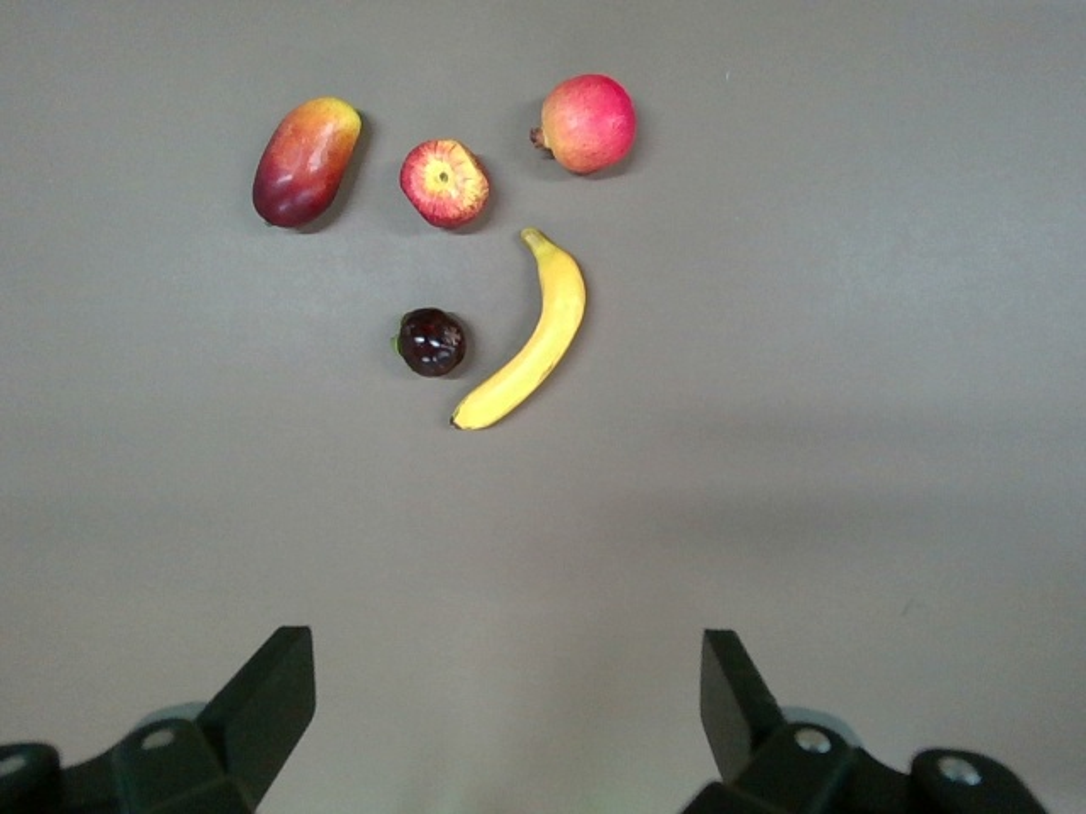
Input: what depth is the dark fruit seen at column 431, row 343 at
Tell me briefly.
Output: Close to 56 centimeters.
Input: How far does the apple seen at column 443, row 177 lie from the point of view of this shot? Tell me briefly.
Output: Depth: 54 centimeters.
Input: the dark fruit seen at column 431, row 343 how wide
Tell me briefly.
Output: About 6 centimeters across.
